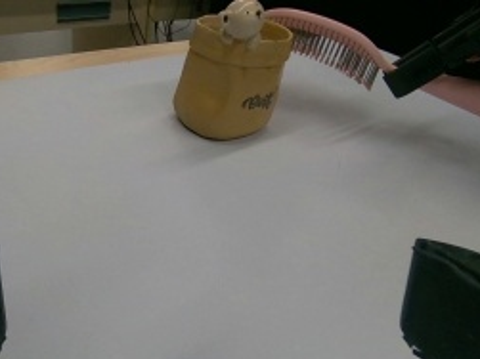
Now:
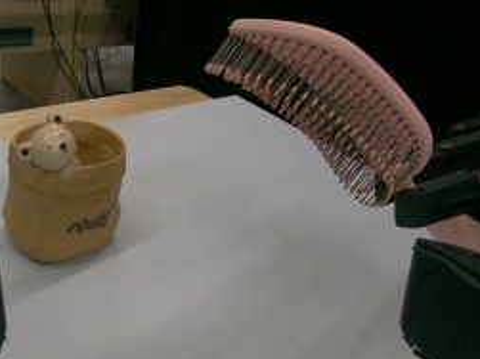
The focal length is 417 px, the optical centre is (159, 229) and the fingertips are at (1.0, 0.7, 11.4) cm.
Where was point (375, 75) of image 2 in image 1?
out of view
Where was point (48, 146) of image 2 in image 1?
[247, 12]
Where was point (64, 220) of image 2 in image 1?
[241, 93]
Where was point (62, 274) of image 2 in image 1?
[229, 148]
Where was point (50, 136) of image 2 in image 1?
[247, 5]
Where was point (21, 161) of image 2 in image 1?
[211, 35]
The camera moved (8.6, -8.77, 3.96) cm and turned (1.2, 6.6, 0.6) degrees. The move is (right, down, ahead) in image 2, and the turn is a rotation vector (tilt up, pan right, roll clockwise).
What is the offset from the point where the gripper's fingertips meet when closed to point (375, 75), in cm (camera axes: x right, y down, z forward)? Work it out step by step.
Match in image 1: out of view, so can't triangulate
Depth ≈ 16.9 cm
Right of the camera ≈ 8.9 cm
Down from the camera ≈ -6.3 cm
Offset = (right, down, depth) − fingertips = (8.9, -6.3, 16.9) − (1.0, 0.7, 11.4) = (7.9, -7.0, 5.5) cm
Would the fingertips close on that exact spot? no
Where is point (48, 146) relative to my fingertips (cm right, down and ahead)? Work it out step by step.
Match in image 1: (247, 12)
Lens distortion: small
Corrected for the turn = (247, 12) rotated by (-1.2, -6.6, -0.6) degrees = (195, 26)
Parallax in x = 195 − 48 = 147 px
Pixels from centre = 195 − 159 = 36 px
Depth = (focal length × move right − pixels from centre × move ahead) / parallax = (417 × 8.6 − 36 × 3.96) / 147 = (3586.2 − 142.56) / 147 = 3443.64 / 147 = 23.4 cm
Right of the camera = (x − centre x) × depth / focal length = (48 − 159) × 23.4 / 417 = -6.2 cm
Down from the camera = (y − centre y) × depth / focal length = (146 − 229) × 23.4 / 417 = -4.7 cm
Offset = (right, down, depth) − fingertips = (-6.2, -4.7, 23.4) − (1.0, 0.7, 11.4) = (-7.2, -5.4, 12.0) cm
Would the fingertips close on that exact spot? no
